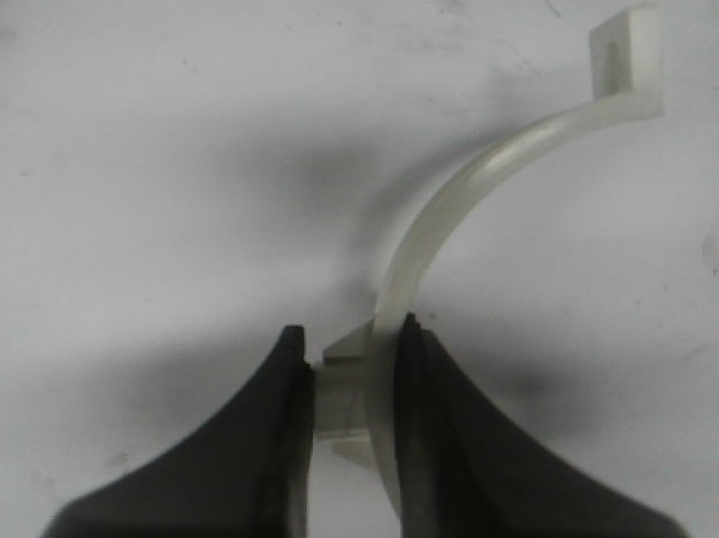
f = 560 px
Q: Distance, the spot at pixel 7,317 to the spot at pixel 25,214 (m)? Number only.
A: 0.029
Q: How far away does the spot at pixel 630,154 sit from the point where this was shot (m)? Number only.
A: 0.179
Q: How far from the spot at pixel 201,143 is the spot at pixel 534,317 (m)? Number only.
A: 0.114
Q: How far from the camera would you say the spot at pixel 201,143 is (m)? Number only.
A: 0.163
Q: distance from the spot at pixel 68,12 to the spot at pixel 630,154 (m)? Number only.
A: 0.173
